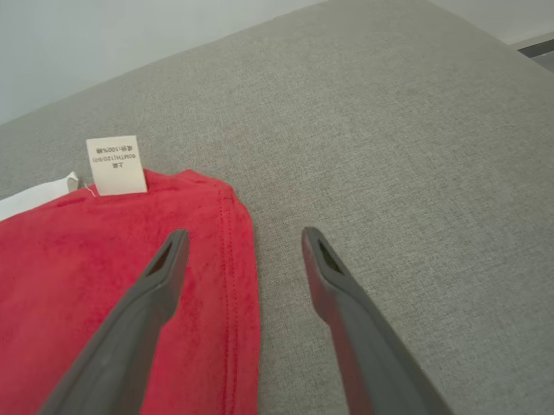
I want to know how far point [490, 24] is from the camera.
24.2 inches

I want to know how far point [208, 81] is from the camera.
11.3 inches

I want to know how far point [545, 86] is from the camera.
9.2 inches

I want to know how far point [246, 313] is from the camera.
6.1 inches

I want to know how far point [512, 206] is from the camera.
6.9 inches

I want to know how far point [329, 294] is from the camera.
3.2 inches

